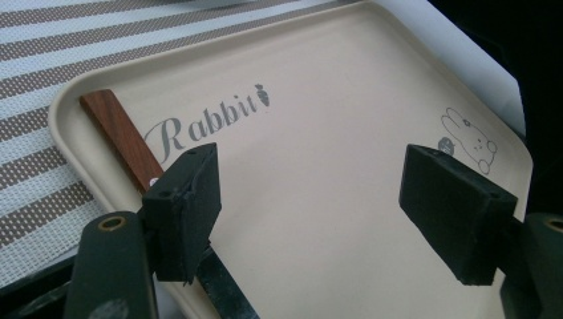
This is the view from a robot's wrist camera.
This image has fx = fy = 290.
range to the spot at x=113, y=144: 14cm
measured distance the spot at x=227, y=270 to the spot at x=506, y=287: 11cm
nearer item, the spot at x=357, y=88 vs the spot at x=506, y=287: The spot at x=506, y=287
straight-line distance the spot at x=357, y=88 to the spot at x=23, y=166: 24cm
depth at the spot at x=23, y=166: 13cm
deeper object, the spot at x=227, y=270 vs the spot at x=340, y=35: The spot at x=340, y=35
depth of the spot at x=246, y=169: 17cm
